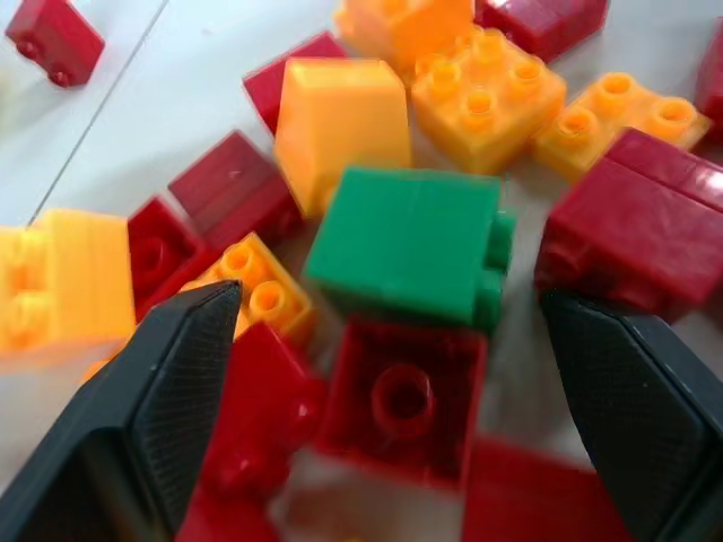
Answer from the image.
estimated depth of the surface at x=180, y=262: 0.126 m
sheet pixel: not in the image
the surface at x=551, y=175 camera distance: 0.123 m
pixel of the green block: x=414, y=244
